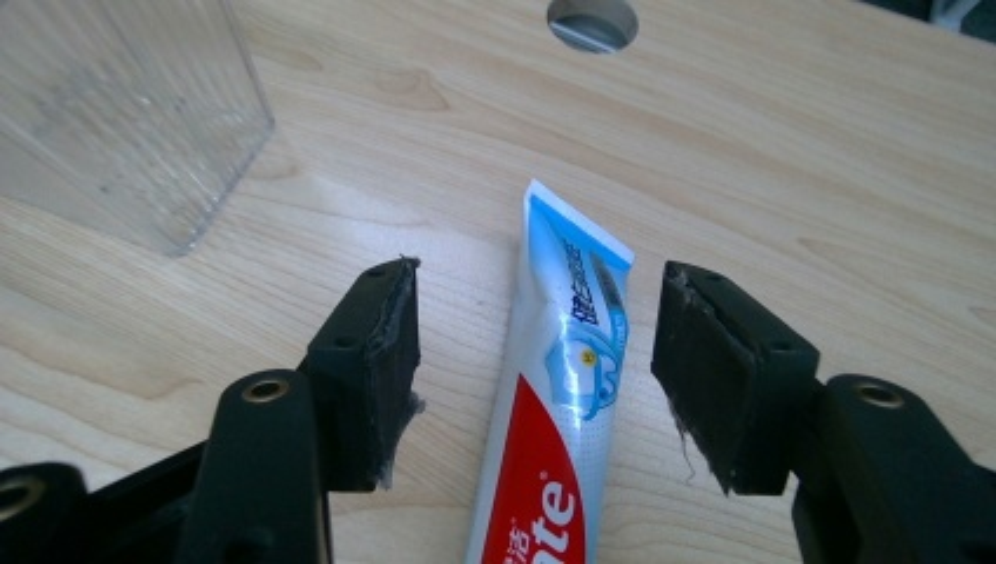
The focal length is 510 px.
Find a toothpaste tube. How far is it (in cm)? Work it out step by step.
Location: (562, 398)
Endpoints: (502, 372), (616, 391)
Span in pixels = √((616 - 502)² + (391 - 372)²) = 116 px
True span ≈ 3.8 cm
Distance from the camera = focal length × true span / span in pixels = 510 × 3.8 / 116 = 16.7 cm
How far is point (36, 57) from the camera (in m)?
0.125
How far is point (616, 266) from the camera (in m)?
0.208
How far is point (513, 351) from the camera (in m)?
0.178
